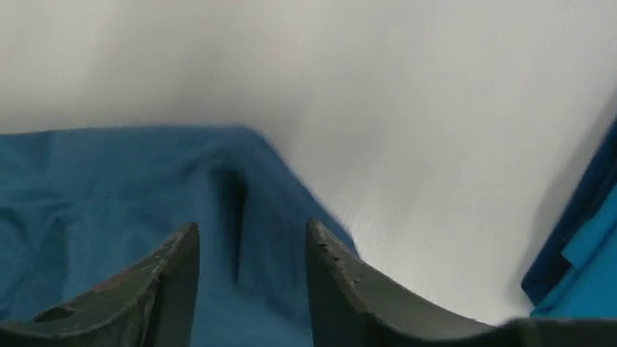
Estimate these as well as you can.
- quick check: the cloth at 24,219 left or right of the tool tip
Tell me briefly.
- For alignment with the cloth at 24,219, the direction of travel is left.
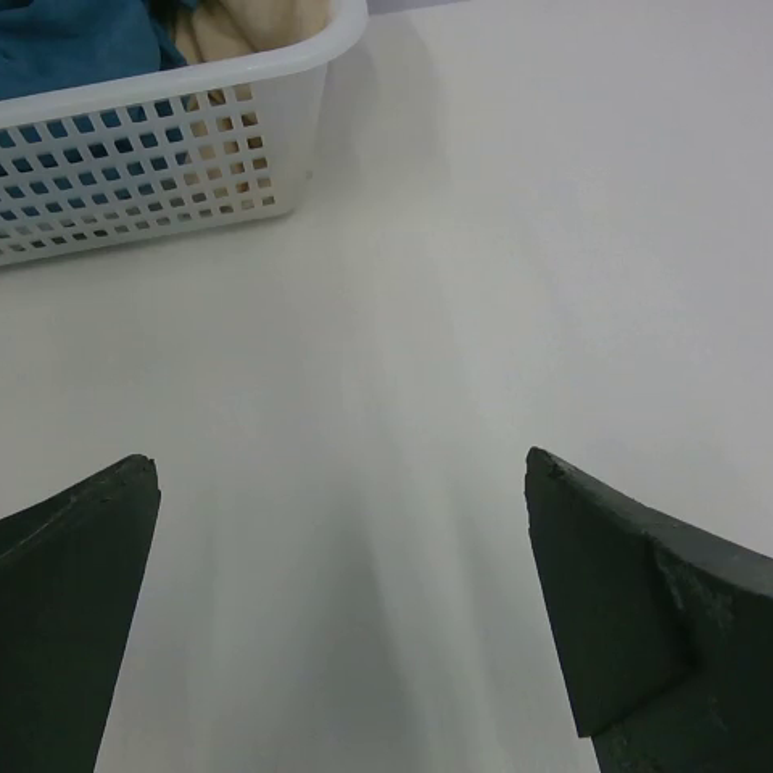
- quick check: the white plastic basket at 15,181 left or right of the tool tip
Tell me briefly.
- For alignment with the white plastic basket at 15,181, the direction of travel is left.
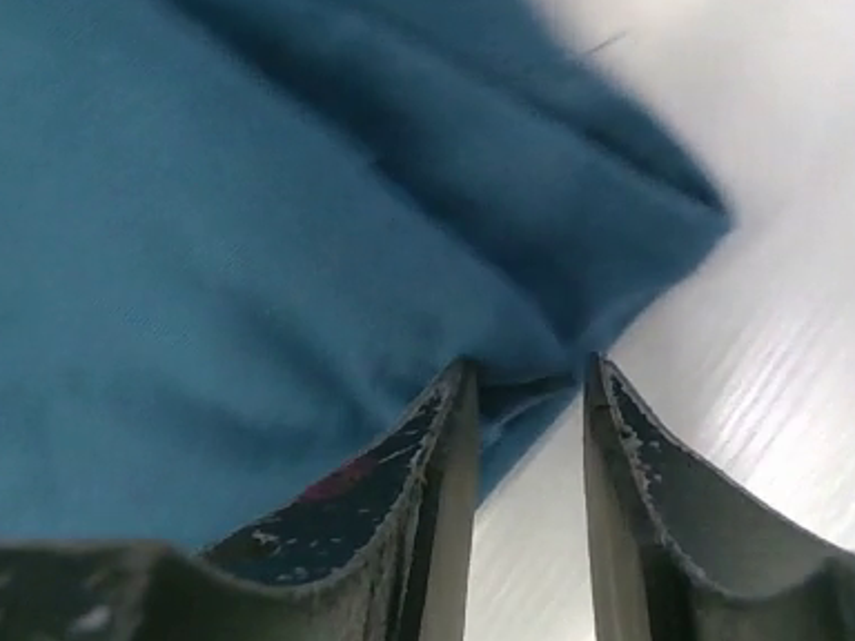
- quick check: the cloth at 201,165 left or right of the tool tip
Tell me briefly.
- For alignment with the cloth at 201,165, the direction of travel is left.
